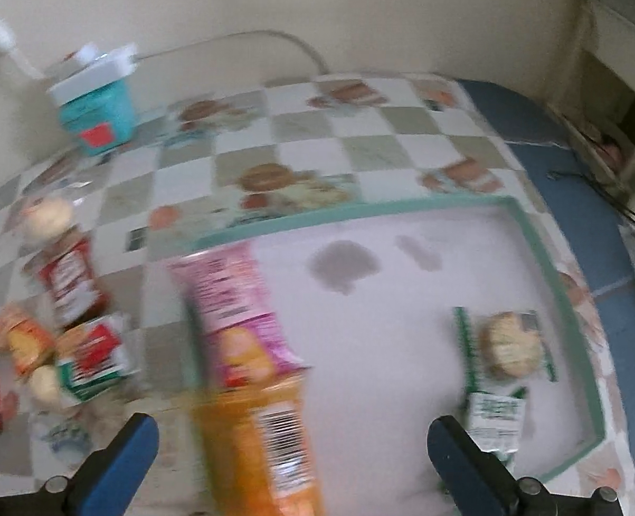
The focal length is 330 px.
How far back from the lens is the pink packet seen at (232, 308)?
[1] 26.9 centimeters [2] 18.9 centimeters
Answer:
2
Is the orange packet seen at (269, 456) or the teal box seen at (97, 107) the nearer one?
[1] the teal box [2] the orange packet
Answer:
2
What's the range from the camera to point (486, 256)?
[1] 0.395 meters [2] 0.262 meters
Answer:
2
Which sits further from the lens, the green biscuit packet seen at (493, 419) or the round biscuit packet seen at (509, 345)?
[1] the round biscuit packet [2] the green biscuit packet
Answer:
1
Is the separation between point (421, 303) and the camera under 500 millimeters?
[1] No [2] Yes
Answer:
2
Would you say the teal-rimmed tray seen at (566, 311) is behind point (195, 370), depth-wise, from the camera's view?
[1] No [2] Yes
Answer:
2
